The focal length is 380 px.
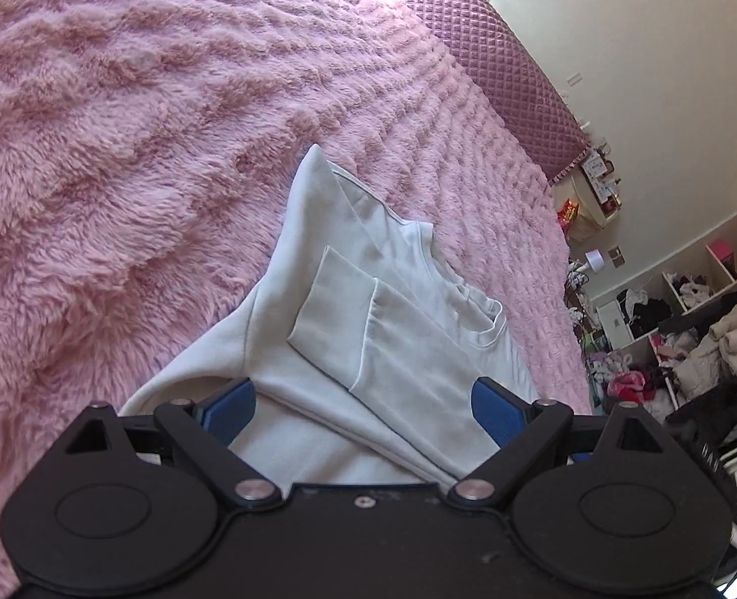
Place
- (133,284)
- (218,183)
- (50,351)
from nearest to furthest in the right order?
1. (50,351)
2. (133,284)
3. (218,183)

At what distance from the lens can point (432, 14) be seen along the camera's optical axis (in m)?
1.363

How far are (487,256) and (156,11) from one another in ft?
1.818

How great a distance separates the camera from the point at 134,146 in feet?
0.596

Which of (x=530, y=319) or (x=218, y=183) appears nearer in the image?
(x=218, y=183)

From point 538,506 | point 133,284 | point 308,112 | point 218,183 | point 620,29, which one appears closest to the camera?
point 538,506

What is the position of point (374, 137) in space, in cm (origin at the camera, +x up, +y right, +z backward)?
(20.8, 0.7, -45.2)

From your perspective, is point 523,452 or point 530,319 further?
point 530,319

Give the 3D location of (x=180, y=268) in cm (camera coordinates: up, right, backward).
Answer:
(1.7, -10.3, -18.8)

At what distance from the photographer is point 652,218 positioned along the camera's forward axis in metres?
2.016

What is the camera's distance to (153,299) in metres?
0.169

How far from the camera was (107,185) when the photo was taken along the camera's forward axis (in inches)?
6.36

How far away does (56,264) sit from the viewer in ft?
0.406

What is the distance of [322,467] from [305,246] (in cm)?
15.0

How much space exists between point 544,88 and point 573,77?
0.335m

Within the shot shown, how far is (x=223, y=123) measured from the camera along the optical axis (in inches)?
10.00

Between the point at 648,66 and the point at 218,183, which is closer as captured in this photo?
the point at 218,183

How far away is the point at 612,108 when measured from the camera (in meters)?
1.671

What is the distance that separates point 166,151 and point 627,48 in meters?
2.426

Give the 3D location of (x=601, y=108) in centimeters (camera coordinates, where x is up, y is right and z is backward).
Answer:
(112.3, 138.5, -169.5)

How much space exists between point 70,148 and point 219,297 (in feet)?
0.413

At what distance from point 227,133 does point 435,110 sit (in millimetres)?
909

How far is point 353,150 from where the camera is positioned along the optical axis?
39.6cm
